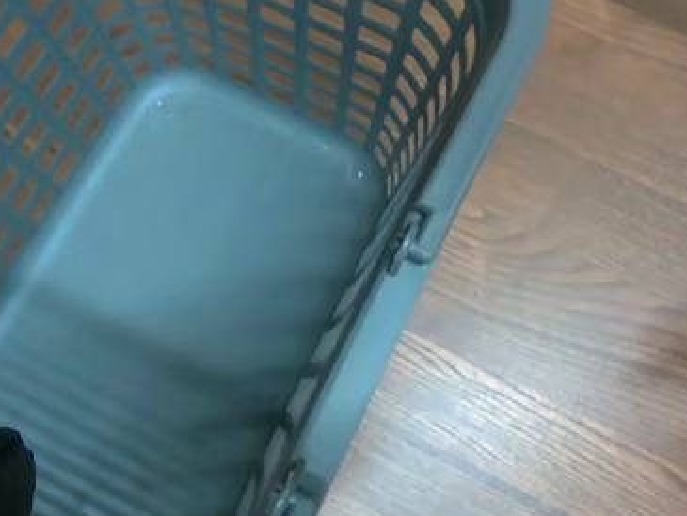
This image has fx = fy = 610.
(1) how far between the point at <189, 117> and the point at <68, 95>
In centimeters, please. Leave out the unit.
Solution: 9.9
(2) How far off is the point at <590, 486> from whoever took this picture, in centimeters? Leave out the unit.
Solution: 47.2
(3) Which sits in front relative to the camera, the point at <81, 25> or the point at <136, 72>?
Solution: point at <81, 25>
